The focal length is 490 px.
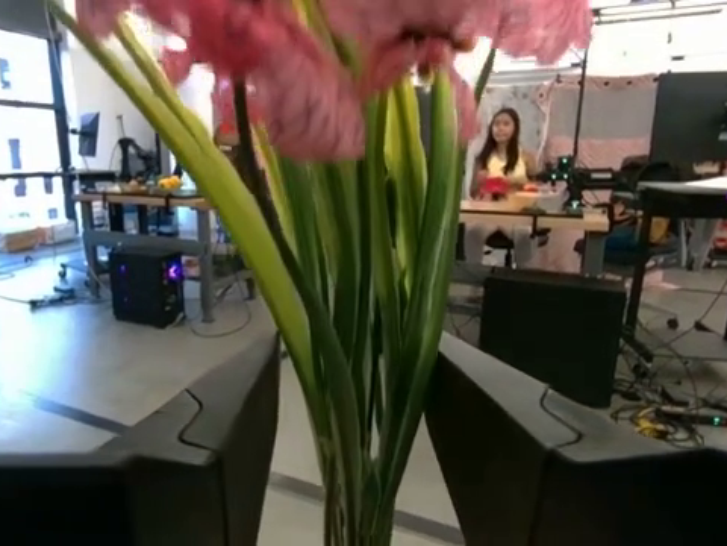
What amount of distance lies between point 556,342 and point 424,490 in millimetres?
1036

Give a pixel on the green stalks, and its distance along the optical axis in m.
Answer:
(361, 304), 0.092 m

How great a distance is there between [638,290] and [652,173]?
647 millimetres

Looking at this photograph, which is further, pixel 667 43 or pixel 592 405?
pixel 667 43

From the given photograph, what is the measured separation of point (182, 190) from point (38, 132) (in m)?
2.514

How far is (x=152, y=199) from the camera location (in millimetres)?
3076

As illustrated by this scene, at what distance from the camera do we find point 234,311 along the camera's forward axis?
138.41 inches

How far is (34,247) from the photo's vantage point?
4.522 metres

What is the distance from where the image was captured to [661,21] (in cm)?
368.2

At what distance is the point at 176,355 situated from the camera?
8.992ft

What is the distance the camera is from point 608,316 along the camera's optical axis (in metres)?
2.316

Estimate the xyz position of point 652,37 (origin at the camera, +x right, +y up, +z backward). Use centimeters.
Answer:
(205.2, 168.5, -369.3)

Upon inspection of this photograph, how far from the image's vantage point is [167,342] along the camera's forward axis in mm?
2927

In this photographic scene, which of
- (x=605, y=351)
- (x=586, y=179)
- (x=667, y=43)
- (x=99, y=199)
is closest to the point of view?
(x=605, y=351)

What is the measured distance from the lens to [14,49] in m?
4.284

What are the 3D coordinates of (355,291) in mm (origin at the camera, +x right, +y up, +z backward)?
(-2, -3, -91)

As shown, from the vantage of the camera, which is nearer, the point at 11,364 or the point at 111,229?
the point at 11,364

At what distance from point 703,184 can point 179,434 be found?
3143 mm
